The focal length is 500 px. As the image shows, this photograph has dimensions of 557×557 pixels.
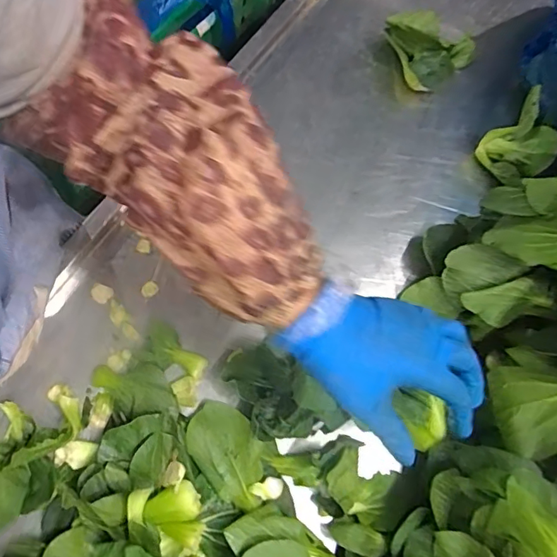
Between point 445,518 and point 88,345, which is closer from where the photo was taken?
point 445,518

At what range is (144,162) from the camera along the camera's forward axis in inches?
11.45

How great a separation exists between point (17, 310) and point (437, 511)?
0.344m

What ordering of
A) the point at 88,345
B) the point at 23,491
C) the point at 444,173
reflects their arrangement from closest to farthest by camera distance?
the point at 23,491, the point at 88,345, the point at 444,173

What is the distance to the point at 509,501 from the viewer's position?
0.350 metres

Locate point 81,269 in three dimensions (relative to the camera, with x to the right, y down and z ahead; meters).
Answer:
(-0.192, -0.008, 0.452)

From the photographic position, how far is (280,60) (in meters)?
0.584

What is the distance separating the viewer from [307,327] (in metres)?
0.316

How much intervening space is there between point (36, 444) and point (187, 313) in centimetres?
17.2

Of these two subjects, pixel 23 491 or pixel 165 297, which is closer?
pixel 23 491

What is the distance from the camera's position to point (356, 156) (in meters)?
0.554

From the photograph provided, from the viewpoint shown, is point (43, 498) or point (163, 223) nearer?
point (163, 223)

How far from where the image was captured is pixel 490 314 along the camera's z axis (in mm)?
450

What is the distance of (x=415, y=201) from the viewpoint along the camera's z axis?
1.809 ft

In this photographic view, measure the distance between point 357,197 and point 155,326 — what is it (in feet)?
0.817

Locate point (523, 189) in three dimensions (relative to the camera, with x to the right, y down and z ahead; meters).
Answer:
(0.202, -0.076, 0.461)

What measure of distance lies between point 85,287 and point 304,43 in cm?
39.5

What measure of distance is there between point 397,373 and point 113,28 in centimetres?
26.1

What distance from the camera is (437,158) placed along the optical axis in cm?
57.6

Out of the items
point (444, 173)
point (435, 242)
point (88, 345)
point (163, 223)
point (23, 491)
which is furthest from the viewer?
point (444, 173)

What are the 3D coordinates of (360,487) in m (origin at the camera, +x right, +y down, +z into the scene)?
(0.063, 0.172, 0.427)

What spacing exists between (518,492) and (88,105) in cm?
36.1

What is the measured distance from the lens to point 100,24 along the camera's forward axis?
252 mm
